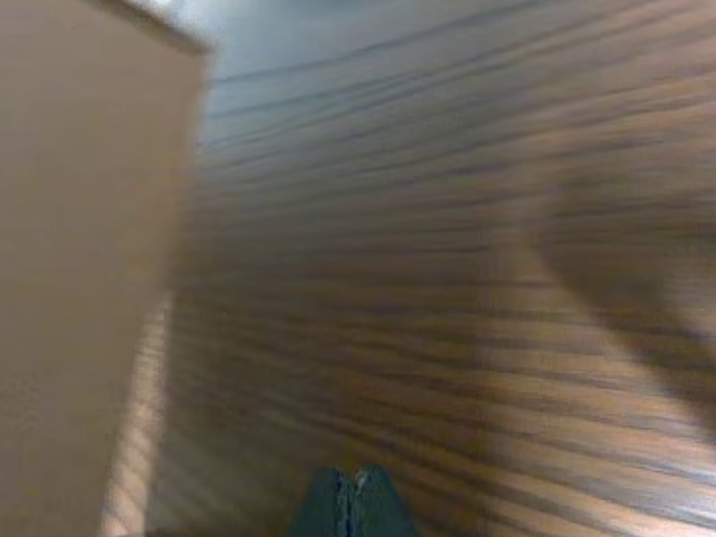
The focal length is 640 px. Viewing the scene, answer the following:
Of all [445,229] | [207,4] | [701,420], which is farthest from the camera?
[207,4]

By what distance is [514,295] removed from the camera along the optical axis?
140mm

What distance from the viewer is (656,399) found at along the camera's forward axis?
0.115m

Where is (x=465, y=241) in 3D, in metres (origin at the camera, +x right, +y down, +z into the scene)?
(0.026, -0.006, 0.152)

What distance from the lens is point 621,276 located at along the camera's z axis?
12.2 centimetres

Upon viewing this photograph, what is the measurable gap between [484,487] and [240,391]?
10.8 centimetres

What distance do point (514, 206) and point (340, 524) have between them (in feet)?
0.292

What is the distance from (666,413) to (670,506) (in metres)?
0.016

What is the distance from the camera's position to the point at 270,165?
0.731 feet

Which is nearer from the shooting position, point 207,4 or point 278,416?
point 278,416

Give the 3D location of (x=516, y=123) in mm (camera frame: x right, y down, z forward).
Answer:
(36, -33, 144)

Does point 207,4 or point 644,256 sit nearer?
point 644,256

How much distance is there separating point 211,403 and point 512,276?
0.141 metres

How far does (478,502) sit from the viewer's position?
0.141 meters

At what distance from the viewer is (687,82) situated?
0.116 m

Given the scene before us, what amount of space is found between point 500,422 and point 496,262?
0.036 metres

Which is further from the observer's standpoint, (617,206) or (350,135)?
(350,135)

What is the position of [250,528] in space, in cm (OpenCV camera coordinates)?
(-3.6, 8.7, 20.9)

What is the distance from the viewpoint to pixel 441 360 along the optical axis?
154 millimetres

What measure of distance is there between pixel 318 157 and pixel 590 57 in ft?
0.301

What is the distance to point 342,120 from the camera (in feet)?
0.635

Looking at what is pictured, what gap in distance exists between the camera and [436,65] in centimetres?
16.5

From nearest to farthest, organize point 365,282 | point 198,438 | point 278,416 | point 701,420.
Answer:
1. point 701,420
2. point 365,282
3. point 278,416
4. point 198,438
